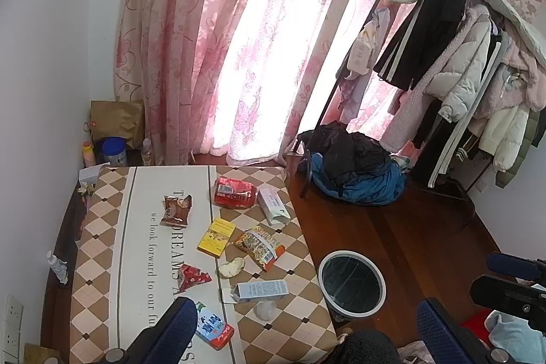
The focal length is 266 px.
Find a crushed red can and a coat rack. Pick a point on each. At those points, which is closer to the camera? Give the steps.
Crushed red can: at (234, 192), depth ≈ 62.2 cm
Coat rack: at (468, 69), depth ≈ 84.0 cm
Compare the depths: 62.2 < 84.0
Closer: crushed red can
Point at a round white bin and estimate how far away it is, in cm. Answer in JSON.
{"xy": [352, 282], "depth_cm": 96.7}
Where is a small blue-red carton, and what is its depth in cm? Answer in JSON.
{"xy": [212, 325], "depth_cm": 42.7}
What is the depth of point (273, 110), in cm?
122.2
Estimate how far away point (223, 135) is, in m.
1.31
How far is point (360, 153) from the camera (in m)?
1.31
